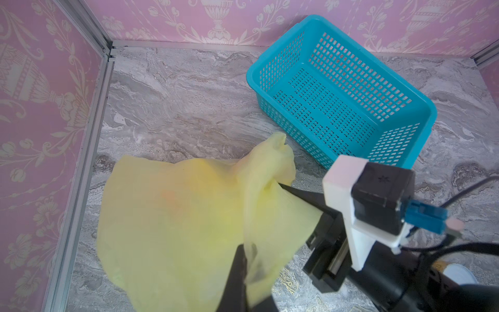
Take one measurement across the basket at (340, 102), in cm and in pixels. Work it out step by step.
Actual span ≈ 35.9 cm
Edge pixels: (268, 48), (414, 162)
Apparent span = √((414 − 268)² + (162 − 48)²) = 185 px
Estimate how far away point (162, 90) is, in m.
0.446
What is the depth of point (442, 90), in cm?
53.0
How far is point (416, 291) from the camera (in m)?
0.142
